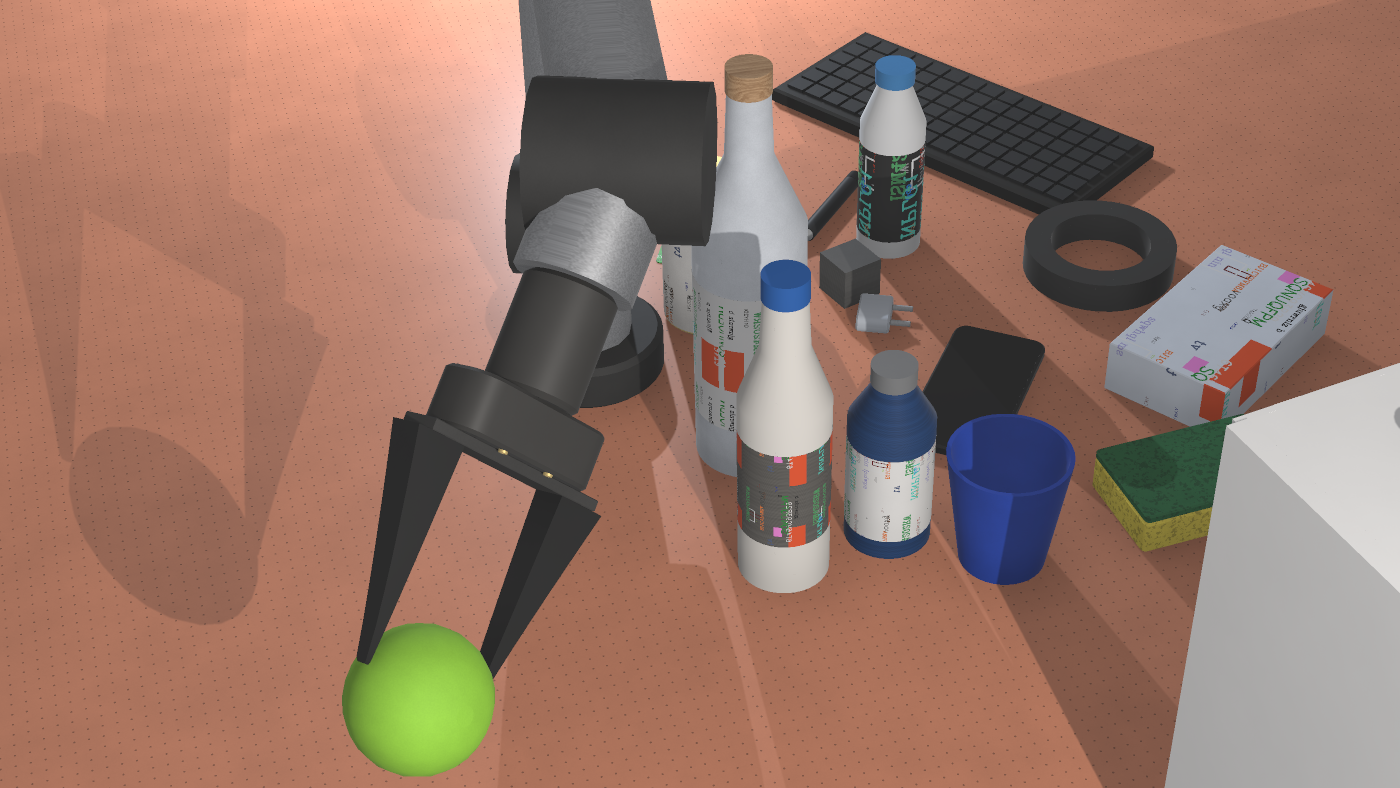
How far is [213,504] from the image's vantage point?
58.58 inches

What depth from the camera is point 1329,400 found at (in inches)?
40.78

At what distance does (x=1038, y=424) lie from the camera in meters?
1.41

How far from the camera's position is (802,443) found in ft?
4.38

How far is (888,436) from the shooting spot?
1.37 m

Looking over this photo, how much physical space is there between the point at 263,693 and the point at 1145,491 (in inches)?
22.87

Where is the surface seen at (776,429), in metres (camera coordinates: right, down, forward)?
(0.046, 0.022, 1.325)

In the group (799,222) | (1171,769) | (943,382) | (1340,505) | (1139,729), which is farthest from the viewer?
(943,382)

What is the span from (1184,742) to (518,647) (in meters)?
0.43

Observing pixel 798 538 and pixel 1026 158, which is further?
pixel 1026 158

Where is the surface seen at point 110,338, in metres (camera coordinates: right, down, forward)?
(-0.442, -0.042, 1.638)

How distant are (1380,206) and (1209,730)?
0.76 metres

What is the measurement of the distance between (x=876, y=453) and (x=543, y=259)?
0.37 meters

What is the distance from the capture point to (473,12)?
79.63 inches

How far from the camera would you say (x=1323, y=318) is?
5.243 ft

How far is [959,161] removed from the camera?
178.3cm

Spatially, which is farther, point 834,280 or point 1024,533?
point 834,280
